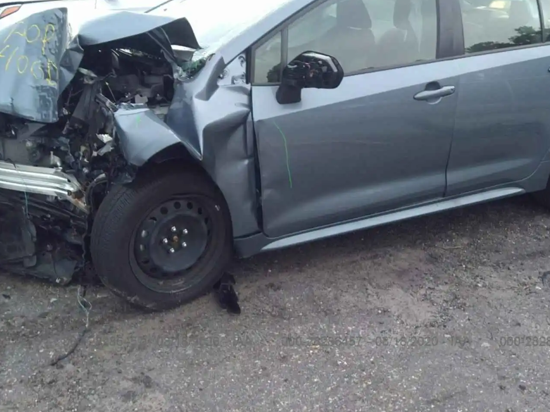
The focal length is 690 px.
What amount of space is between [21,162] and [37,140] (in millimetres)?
159

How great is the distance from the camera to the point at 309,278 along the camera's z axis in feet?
13.2

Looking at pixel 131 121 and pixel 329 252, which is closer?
pixel 131 121

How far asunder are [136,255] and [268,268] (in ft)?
3.07

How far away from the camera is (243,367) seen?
3.24 meters

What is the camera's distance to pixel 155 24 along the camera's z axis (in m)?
3.56

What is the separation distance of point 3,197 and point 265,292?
4.91 feet

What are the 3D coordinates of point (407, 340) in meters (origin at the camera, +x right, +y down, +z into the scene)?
(0.66, 0.67, 3.49)

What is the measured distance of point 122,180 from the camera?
3.37m

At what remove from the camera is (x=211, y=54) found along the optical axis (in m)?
3.53

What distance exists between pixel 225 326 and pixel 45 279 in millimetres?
1072

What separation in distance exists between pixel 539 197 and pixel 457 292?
1.43 m

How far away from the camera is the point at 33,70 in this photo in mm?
3509

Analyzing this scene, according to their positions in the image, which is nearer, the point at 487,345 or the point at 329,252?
the point at 487,345

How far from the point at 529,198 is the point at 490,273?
1.28 metres

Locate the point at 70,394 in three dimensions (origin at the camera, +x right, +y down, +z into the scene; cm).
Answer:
(-89, 82, 303)

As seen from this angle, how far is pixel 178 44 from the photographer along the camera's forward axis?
12.3 feet

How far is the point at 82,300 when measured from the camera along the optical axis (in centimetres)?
365

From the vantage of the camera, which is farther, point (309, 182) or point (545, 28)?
point (545, 28)

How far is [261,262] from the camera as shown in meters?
4.22

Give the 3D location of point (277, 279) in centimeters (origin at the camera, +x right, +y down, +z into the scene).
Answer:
(1, 43, 402)
